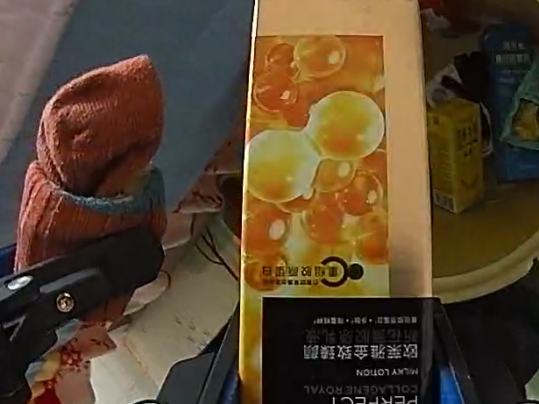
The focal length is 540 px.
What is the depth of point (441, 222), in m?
0.58
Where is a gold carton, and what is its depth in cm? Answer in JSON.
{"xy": [333, 362], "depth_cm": 9.4}
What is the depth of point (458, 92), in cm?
60.2
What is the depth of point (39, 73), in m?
0.28
